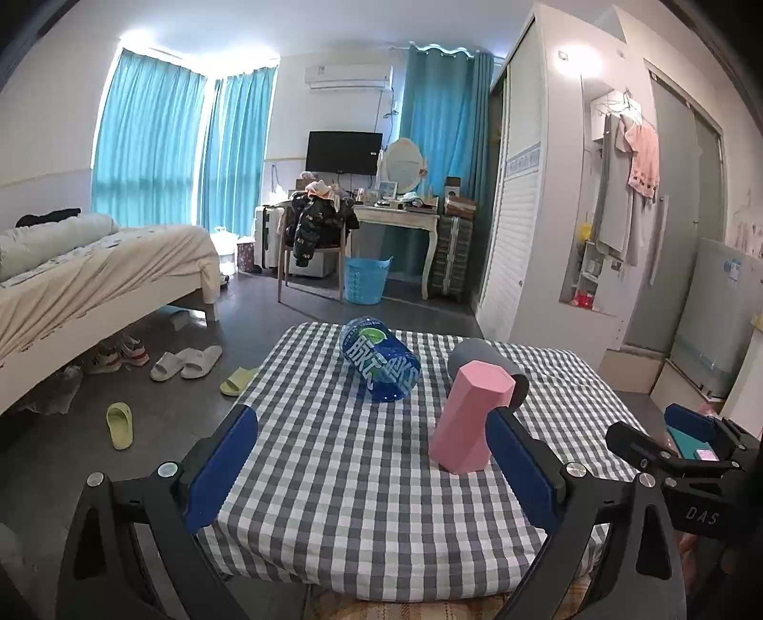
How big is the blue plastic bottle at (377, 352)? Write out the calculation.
Actual size ≈ 12.1 cm
Edge pixels: (356, 319), (406, 396)
Size in pixels = sqrt((406 - 356)^2 + (396 - 319)^2) = 92 px
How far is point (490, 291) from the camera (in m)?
1.84
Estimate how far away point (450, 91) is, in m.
2.06
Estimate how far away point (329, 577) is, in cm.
15.1
